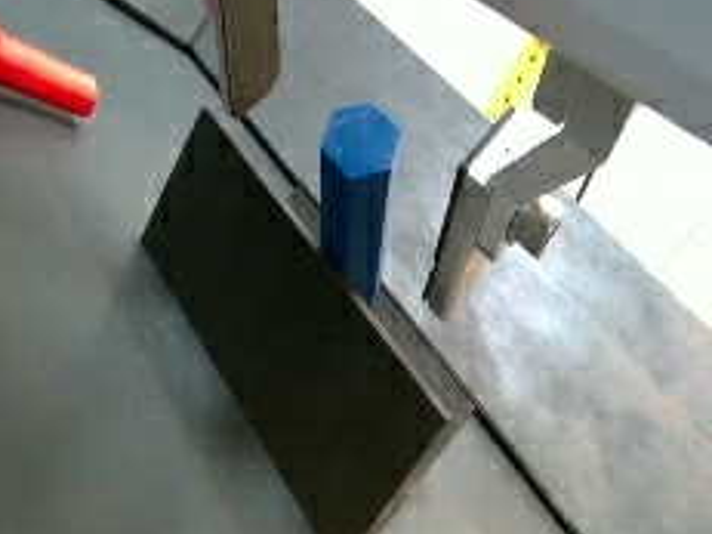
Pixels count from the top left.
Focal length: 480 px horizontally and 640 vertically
How wide must the gripper open to fit around the rod? A rough figure will do.
~19 mm
Compare the red peg with the rod: which one is closer to the camera?
The rod
How much is the distance from the rod @ (359, 192) to the red peg @ (7, 54)? A rough figure will do.
~147 mm
